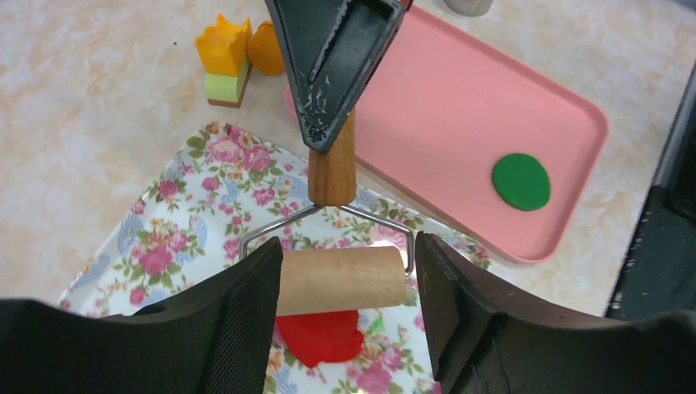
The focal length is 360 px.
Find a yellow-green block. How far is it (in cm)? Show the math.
Position in the image: (223, 86)
Edges: (204, 80), (245, 80)
Size in the image = 245 − 204 = 41 px
Actual size ≈ 3.9 cm
Distance from the camera = focal length × actual size ÷ size in the image = 360 × 3.9 ÷ 41 = 34.2 cm
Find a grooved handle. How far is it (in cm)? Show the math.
Position in the image: (331, 166)
Edges: (310, 158), (355, 156)
Size in the image = √((355 − 310)² + (158 − 156)²) = 45 px
Actual size ≈ 2.5 cm
Distance from the camera = focal length × actual size ÷ size in the image = 360 × 2.5 ÷ 45 = 20.0 cm
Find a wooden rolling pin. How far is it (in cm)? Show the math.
Position in the image: (334, 279)
Edges: (339, 250), (341, 310)
Size in the image = √((341 − 339)² + (310 − 250)²) = 60 px
Actual size ≈ 4.0 cm
Distance from the camera = focal length × actual size ÷ size in the image = 360 × 4.0 ÷ 60 = 24.0 cm
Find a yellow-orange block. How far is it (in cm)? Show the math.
Position in the image: (221, 44)
Edges: (196, 40), (245, 49)
Size in the image = √((245 − 196)² + (49 − 40)²) = 50 px
Actual size ≈ 4.7 cm
Distance from the camera = focal length × actual size ÷ size in the image = 360 × 4.7 ÷ 50 = 33.8 cm
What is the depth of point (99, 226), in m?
0.30
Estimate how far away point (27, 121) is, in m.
0.34
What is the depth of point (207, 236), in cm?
30.6
